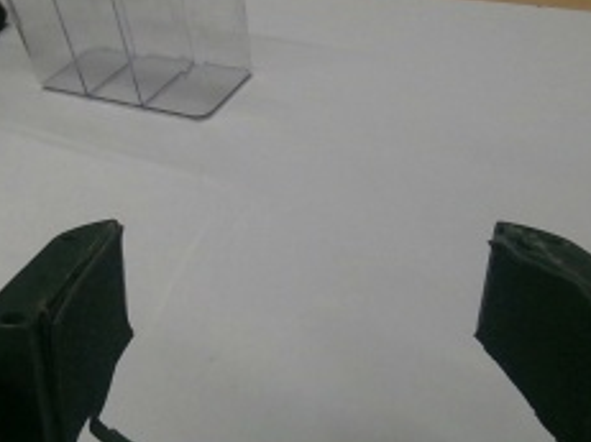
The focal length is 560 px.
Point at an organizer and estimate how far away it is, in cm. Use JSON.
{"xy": [126, 8], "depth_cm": 27.1}
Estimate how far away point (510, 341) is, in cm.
9.5
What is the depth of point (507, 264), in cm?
9.4
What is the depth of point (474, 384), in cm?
17.8
